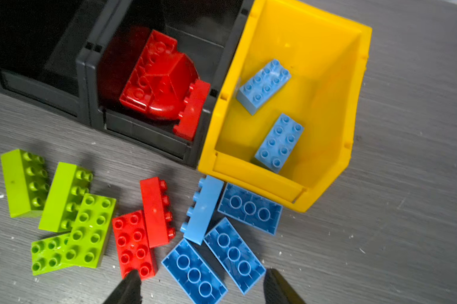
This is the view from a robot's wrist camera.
Query: Quick one: in the image, is the black bin at pixel 91,77 right of the yellow bin at pixel 327,77 or left of it?
Result: Left
Query: Is the width of the yellow bin at pixel 327,77 larger than 10 inches?
Result: No
